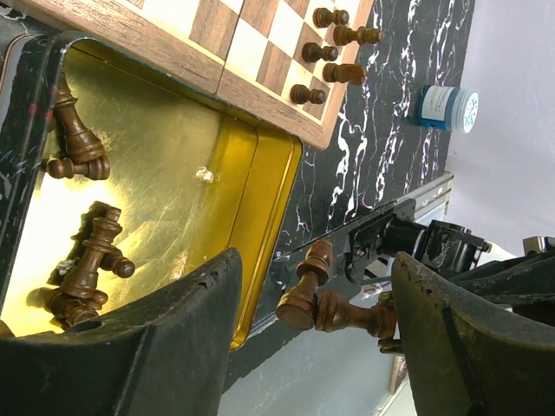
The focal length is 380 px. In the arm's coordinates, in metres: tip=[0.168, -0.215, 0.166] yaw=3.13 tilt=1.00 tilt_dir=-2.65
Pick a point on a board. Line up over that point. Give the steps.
Board: at (224, 43)
Going straight down, the gripper lands at: (118, 176)
Gap right in the picture: about 0.074 m
Gap up in the picture: about 0.073 m
Picture right, in the arm's axes = (cos(yaw), sin(yaw)) = (cos(3.13), sin(3.13)) = (-1.000, 0.012)
Picture up, in the arm's axes = (-sin(yaw), cos(yaw)) = (-0.012, -1.000)
Move = gap right * picture right + gap up * picture up = 0.074 * (-1.000, 0.012) + 0.073 * (-0.012, -1.000) = (-0.075, -0.072) m
Goal = tip + move = (0.168, -0.215) + (-0.075, -0.072) = (0.093, -0.287) m
Distance to move = sqrt((-0.075)^2 + (-0.072)^2) = 0.104 m
Lined up before the move (within 0.02 m)? 0.104 >= 0.02, so no
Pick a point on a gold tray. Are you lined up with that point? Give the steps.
Gold tray: at (199, 184)
Going straight down, the gripper lands at: (118, 176)
Gap right in the picture: about 0.055 m
Gap up in the picture: about -0.022 m
Picture right, in the arm's axes = (cos(yaw), sin(yaw)) = (cos(3.13), sin(3.13)) = (-1.000, 0.012)
Picture up, in the arm's axes = (-sin(yaw), cos(yaw)) = (-0.012, -1.000)
Move = gap right * picture right + gap up * picture up = 0.055 * (-1.000, 0.012) + (-0.022) * (-0.012, -1.000) = (-0.055, 0.023) m
Goal = tip + move = (0.168, -0.215) + (-0.055, 0.023) = (0.113, -0.192) m
Distance to move = sqrt((-0.055)^2 + 0.023^2) = 0.060 m
Lined up (within 0.02 m)? 0.060 >= 0.02, so no
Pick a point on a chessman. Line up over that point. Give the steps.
Chessman: at (339, 73)
Going straight down, the gripper lands at: (118, 176)
Gap right in the picture: about 0.180 m
Gap up in the picture: about 0.047 m
Picture right, in the arm's axes = (cos(yaw), sin(yaw)) = (cos(3.13), sin(3.13)) = (-1.000, 0.012)
Picture up, in the arm's axes = (-sin(yaw), cos(yaw)) = (-0.012, -1.000)
Move = gap right * picture right + gap up * picture up = 0.180 * (-1.000, 0.012) + 0.047 * (-0.012, -1.000) = (-0.181, -0.045) m
Goal = tip + move = (0.168, -0.215) + (-0.181, -0.045) = (-0.013, -0.260) m
Distance to move = sqrt((-0.181)^2 + (-0.045)^2) = 0.187 m
Lined up before the move (within 0.02 m)? 0.187 >= 0.02, so no
